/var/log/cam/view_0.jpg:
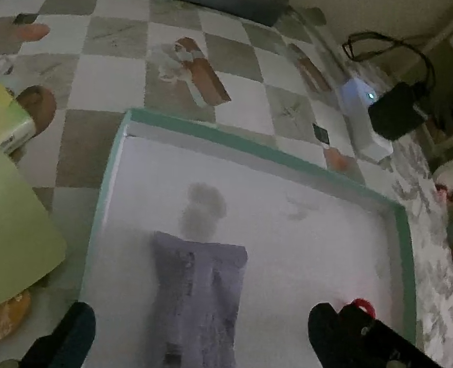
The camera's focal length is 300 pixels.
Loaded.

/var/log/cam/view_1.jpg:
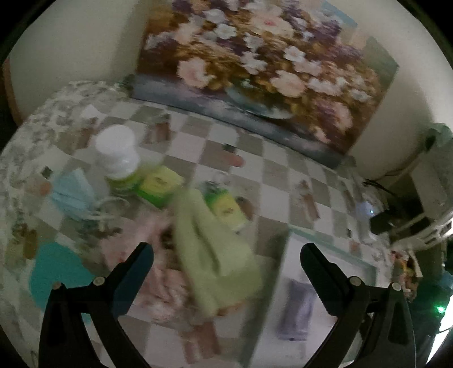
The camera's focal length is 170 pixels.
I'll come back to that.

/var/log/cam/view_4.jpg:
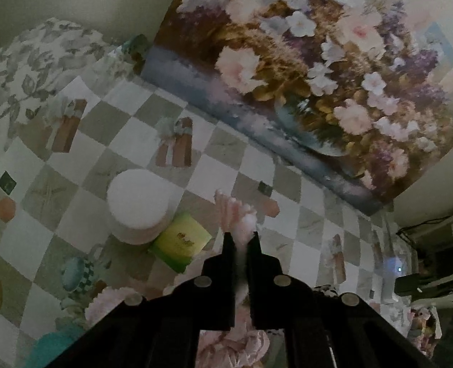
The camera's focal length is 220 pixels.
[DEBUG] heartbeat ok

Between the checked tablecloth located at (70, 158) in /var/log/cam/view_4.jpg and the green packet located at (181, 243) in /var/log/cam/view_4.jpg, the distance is 184 millimetres.
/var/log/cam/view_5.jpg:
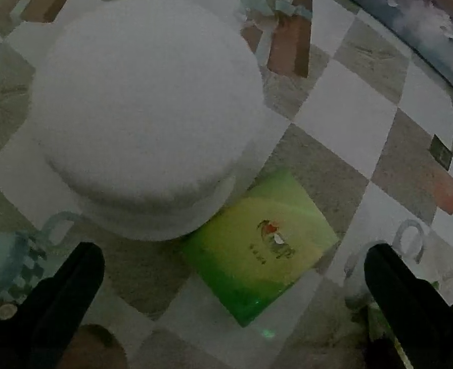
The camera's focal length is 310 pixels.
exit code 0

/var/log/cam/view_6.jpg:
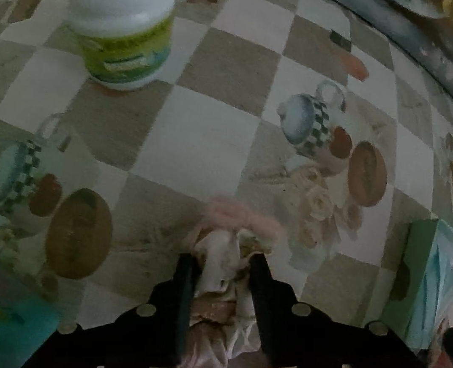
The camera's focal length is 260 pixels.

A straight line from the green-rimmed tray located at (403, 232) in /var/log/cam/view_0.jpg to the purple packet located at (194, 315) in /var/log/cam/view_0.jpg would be 250 millimetres long.
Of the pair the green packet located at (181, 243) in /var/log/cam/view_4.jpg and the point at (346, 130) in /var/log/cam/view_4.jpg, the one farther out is the point at (346, 130) in /var/log/cam/view_4.jpg.
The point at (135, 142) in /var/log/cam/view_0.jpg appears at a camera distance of 212 millimetres.
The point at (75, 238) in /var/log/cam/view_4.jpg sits 206 millimetres from the camera.
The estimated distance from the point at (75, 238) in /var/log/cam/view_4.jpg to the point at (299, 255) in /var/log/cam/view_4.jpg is 319 millimetres.
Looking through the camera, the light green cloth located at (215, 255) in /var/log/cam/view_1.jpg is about 196 millimetres away.
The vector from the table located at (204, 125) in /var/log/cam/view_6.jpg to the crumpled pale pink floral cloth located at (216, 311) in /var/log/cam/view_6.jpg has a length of 109 millimetres.
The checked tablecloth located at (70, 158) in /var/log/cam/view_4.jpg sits 235 millimetres from the camera.
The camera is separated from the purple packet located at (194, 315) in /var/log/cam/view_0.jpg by 160 millimetres.
